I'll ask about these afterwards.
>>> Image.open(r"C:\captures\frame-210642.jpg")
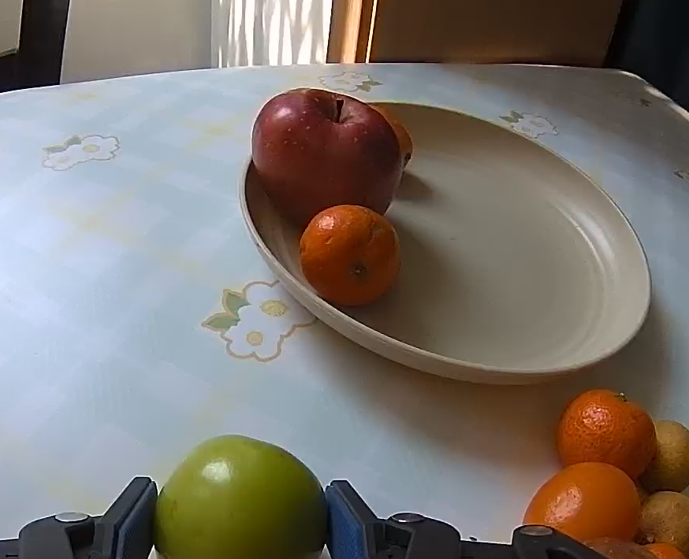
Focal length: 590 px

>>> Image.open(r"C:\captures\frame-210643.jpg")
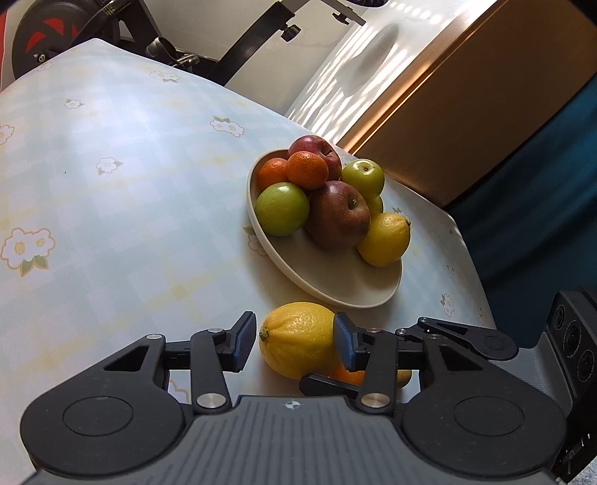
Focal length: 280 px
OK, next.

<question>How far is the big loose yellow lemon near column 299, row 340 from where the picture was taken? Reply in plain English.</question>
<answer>The depth is 0.150 metres.</answer>
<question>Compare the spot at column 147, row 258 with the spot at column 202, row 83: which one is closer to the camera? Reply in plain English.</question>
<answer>The spot at column 147, row 258, it seems.</answer>
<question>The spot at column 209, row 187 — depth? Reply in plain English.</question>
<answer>Approximately 0.247 metres.</answer>
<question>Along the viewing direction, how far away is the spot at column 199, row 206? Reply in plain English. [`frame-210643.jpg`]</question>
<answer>The camera is 0.230 metres from the spot at column 199, row 206.</answer>
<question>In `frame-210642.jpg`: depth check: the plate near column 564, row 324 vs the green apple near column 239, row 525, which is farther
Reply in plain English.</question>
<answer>That would be the plate.</answer>
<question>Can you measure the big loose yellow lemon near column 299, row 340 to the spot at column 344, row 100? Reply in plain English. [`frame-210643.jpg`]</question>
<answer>They're about 0.645 metres apart.</answer>
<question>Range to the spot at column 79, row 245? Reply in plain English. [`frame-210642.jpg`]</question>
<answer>The depth is 0.247 metres.</answer>
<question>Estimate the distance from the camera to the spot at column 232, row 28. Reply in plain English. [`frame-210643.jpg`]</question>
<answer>The depth is 0.714 metres.</answer>
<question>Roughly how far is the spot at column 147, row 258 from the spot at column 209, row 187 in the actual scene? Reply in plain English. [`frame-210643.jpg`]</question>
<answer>~0.097 metres</answer>
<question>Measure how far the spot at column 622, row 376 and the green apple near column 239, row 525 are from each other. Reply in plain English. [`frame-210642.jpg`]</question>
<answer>Roughly 0.193 metres.</answer>
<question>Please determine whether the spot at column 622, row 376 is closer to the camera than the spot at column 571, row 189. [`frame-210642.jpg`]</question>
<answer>yes</answer>
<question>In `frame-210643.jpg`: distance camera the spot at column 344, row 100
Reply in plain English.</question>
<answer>0.615 metres from the camera.</answer>
